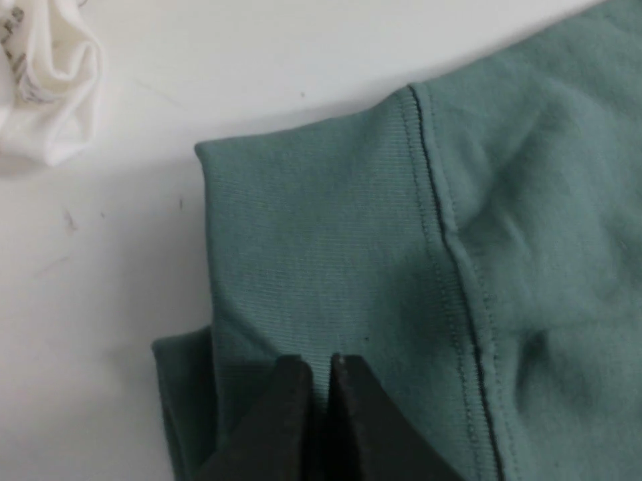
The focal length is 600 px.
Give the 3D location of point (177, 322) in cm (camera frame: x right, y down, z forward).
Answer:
(-3.3, 1.9, 13.8)

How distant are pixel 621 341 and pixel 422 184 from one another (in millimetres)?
56

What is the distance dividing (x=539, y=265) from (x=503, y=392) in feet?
0.099

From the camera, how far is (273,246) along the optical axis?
13.2 centimetres

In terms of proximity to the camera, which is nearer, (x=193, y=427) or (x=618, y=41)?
(x=193, y=427)

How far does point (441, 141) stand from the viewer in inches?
5.96

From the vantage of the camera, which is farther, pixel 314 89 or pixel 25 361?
pixel 314 89

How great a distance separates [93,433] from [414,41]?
0.426 feet

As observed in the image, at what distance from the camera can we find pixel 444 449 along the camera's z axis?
12.2 cm

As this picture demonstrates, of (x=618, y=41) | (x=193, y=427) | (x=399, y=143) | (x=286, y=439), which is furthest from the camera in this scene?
(x=618, y=41)

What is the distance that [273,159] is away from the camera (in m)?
0.143

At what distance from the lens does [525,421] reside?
12.9 centimetres

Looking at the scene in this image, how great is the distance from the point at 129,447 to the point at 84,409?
13 mm

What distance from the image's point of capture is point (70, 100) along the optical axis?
0.143m

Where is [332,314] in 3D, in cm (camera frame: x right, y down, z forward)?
(0.2, 1.6, 12.9)

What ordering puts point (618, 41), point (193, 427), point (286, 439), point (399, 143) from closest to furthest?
point (286, 439) → point (193, 427) → point (399, 143) → point (618, 41)

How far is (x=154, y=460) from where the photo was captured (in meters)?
0.127

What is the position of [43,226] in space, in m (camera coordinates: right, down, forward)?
(-0.066, -0.003, 0.144)

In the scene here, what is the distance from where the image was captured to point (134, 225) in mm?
145

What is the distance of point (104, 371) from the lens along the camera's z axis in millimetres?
133

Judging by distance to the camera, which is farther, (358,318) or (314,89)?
(314,89)

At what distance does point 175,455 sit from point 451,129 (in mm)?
101

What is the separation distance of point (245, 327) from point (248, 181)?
0.117 ft
